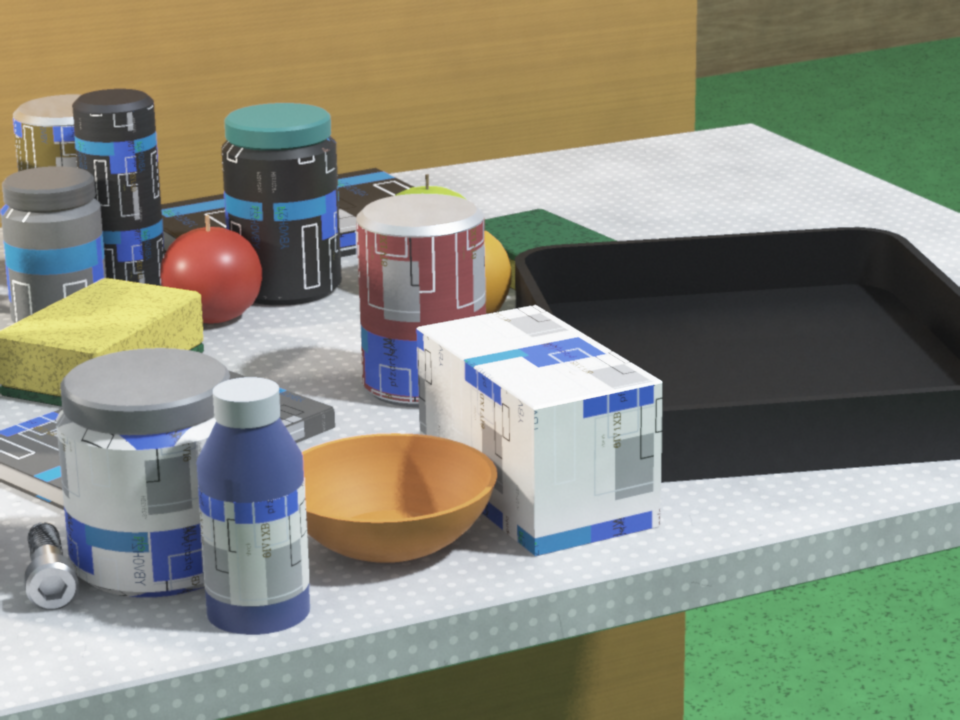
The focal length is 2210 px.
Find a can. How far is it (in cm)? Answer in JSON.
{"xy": [414, 282], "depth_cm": 125.3}
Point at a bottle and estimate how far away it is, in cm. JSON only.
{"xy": [252, 513], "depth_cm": 100.2}
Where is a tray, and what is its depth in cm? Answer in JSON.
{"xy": [771, 344], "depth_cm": 136.5}
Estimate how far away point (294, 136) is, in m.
1.416
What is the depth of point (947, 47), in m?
6.062
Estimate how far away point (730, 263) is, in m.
1.452
